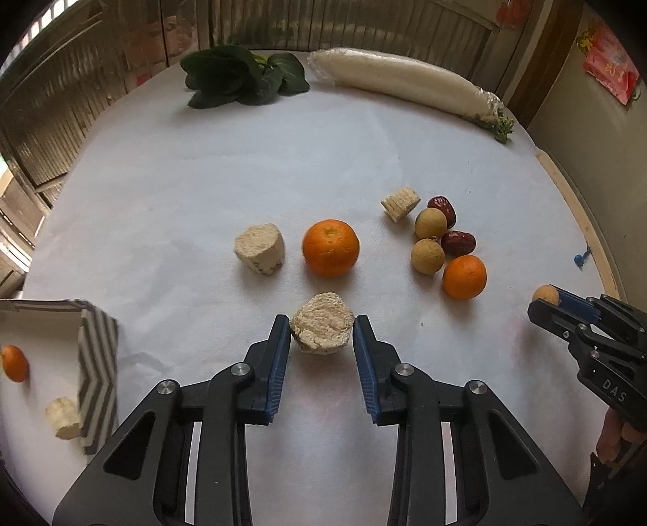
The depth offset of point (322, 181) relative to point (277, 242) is 5.3 centimeters.
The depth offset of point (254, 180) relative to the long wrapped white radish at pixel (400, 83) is -7.8 centimeters.
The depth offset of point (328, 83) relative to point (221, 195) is 10.6 centimeters.
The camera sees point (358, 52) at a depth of 24.1 centimeters.
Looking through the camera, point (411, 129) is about 25.1 centimeters away.
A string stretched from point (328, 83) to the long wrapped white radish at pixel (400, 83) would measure 10.1 centimeters.
